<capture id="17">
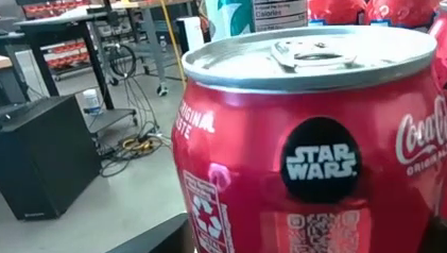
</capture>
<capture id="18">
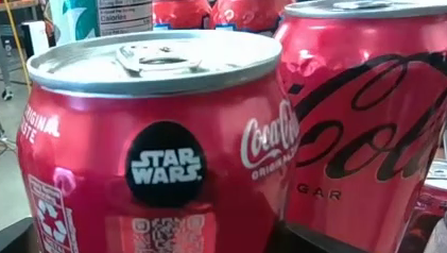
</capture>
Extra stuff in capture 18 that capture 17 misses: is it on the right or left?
right

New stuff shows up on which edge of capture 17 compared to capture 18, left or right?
left

